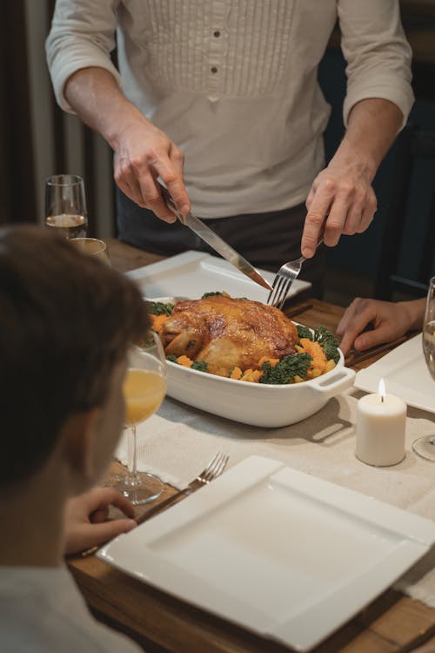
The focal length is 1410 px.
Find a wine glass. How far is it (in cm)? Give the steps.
Position in the image: (139, 410)
Edges: (134, 504), (150, 332)
Apparent size = √((150 − 134)² + (504 − 332)²) = 173 px
Actual size ≈ 20.5 cm
Distance = focal length × actual size ÷ apparent size = 1410 × 20.5 ÷ 173 = 167.1 cm
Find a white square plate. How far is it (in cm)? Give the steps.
Position in the image: (200, 279)
Edges: (127, 273), (310, 286)
Apparent size = √((310 − 127)² + (286 − 273)²) = 183 px
Actual size ≈ 29.8 cm
Distance = focal length × actual size ÷ apparent size = 1410 × 29.8 ÷ 183 = 229.6 cm
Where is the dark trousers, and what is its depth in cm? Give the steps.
Position in the image: (235, 231)
Edges: (118, 222), (324, 253)
Apparent size = √((324 − 118)² + (253 − 222)²) = 208 px
Actual size ≈ 36.2 cm
Distance = focal length × actual size ÷ apparent size = 1410 × 36.2 ÷ 208 = 245.4 cm
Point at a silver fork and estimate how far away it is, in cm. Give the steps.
Position in the image: (187, 490)
Edges: (81, 556), (229, 459)
Apparent size = √((229 − 81)² + (556 − 459)²) = 177 px
Actual size ≈ 21.5 cm
Distance = focal length × actual size ÷ apparent size = 1410 × 21.5 ÷ 177 = 171.3 cm
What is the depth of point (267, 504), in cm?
163.6
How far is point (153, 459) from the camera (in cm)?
176.2
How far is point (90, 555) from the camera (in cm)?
158.3
